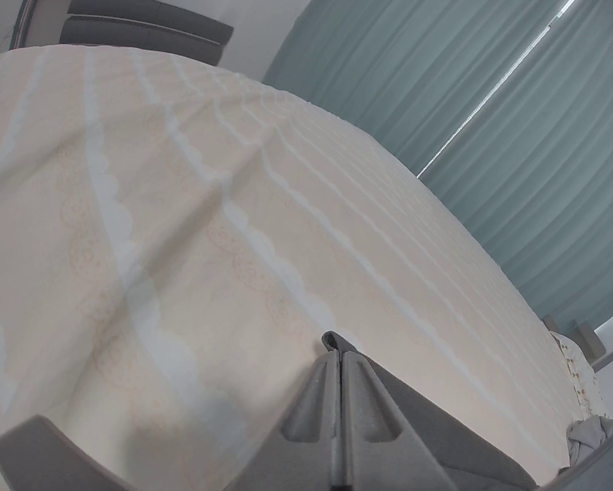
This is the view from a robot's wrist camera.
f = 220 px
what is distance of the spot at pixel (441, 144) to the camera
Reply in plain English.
Looking through the camera, the spot at pixel (441, 144) is about 1.118 m away.
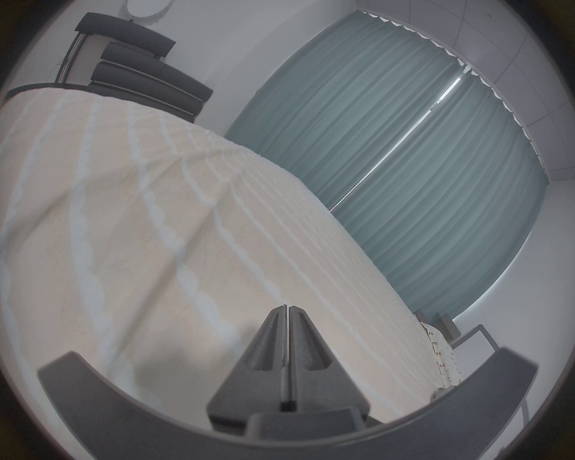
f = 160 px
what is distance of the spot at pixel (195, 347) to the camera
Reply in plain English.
Looking through the camera, the spot at pixel (195, 347) is about 0.080 m away.
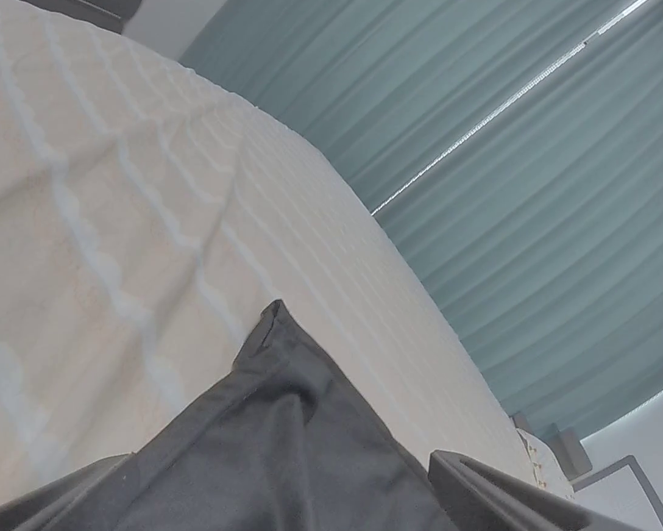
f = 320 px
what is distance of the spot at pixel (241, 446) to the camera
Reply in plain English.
Looking through the camera, the spot at pixel (241, 446) is about 0.151 m away.
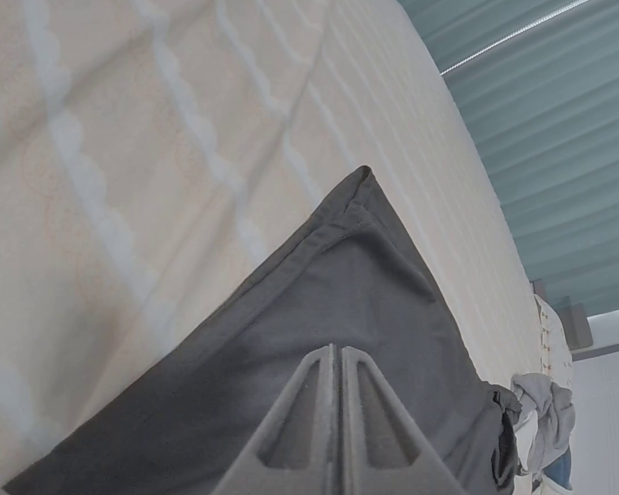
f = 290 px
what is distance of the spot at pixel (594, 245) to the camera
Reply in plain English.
Looking through the camera, the spot at pixel (594, 245) is about 1.208 m away.
